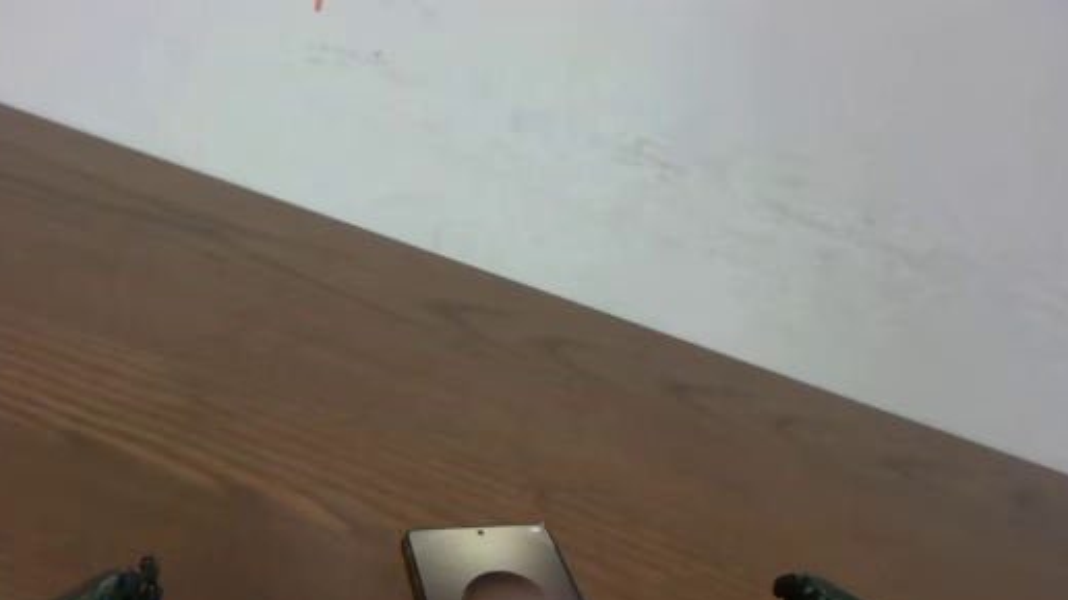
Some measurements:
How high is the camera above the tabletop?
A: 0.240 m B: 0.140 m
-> A
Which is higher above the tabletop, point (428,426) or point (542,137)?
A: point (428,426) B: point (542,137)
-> B
